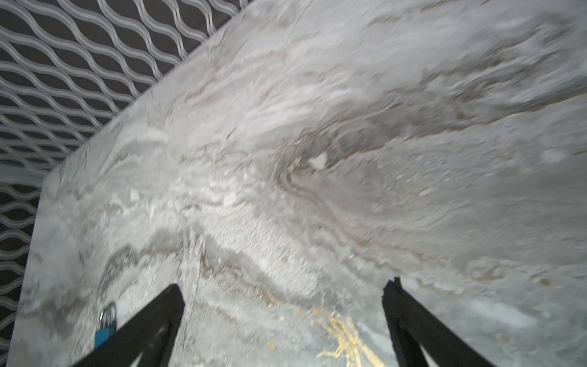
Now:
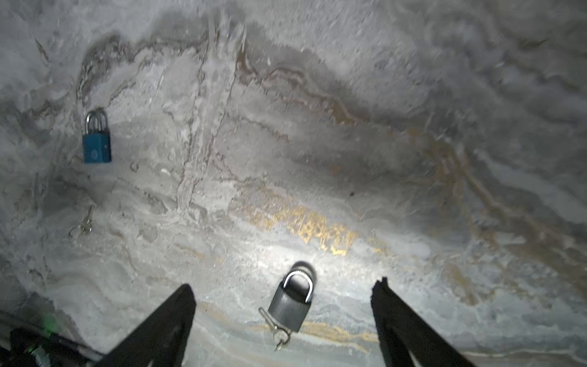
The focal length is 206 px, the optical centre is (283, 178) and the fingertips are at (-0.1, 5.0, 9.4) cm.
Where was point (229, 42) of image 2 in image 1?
[195, 248]
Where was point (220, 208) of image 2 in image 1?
out of view
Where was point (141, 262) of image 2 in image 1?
out of view
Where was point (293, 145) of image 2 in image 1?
[240, 327]
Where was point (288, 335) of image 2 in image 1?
out of view
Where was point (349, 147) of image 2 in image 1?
[278, 326]
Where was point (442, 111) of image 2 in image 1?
[329, 292]
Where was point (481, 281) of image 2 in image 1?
out of view
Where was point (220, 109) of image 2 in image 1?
[191, 299]
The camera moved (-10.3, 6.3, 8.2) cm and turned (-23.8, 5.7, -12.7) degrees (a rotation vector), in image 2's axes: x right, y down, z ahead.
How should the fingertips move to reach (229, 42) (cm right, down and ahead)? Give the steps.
Match in image 1: (195, 248)
Lens distortion: small, but non-square pixels can throw off triangulation
Depth: about 19.7 cm
Right of the camera: about -5.2 cm
Down from the camera: about -12.2 cm
From the fingertips = (right, down, depth) - fingertips = (-5.2, -12.2, 19.7) - (-0.1, 5.0, 9.4) = (-5.1, -17.2, 10.3) cm
Is that point where the fingertips would close? no
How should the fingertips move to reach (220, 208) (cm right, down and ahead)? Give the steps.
Match in image 1: out of view, so can't triangulate
Depth: about 21.1 cm
Right of the camera: about -6.5 cm
Down from the camera: about 2.9 cm
From the fingertips = (right, down, depth) - fingertips = (-6.5, 2.9, 21.1) - (-0.1, 5.0, 9.4) = (-6.4, -2.1, 11.7) cm
Is that point where the fingertips would close? no
